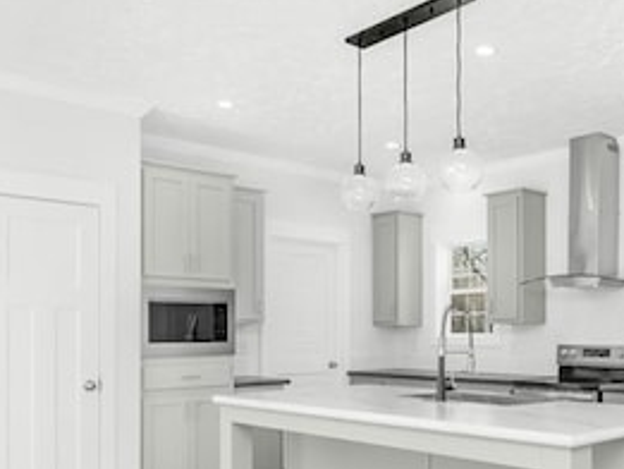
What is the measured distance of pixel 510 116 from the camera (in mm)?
4958

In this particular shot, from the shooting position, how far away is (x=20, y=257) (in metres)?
4.74

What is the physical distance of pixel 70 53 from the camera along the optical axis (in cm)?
437

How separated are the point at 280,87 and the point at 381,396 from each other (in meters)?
1.95

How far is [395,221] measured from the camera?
6.91m

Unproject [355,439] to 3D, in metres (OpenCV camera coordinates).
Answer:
(0.18, 0.85, 3.11)

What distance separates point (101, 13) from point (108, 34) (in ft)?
0.84

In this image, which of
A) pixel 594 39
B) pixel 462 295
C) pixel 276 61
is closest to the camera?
pixel 594 39

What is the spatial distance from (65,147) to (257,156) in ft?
6.01

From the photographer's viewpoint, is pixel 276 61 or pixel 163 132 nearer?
pixel 276 61

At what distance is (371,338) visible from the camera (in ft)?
23.2

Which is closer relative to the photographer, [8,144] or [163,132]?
[8,144]

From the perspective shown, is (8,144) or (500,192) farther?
(500,192)

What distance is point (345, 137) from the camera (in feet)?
19.0

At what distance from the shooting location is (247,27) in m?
3.87

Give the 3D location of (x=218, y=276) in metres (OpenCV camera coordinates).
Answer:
(-0.61, 0.31, 5.58)

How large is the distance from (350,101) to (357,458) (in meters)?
2.26

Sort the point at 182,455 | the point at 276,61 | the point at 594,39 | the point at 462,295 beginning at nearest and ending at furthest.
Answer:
the point at 594,39
the point at 276,61
the point at 182,455
the point at 462,295

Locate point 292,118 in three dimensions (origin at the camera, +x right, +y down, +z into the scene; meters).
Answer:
(-0.09, -0.75, 5.39)

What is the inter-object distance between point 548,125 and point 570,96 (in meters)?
0.66

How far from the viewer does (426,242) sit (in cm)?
690

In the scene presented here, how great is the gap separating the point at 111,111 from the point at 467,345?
321cm

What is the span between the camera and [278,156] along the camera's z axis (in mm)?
6503
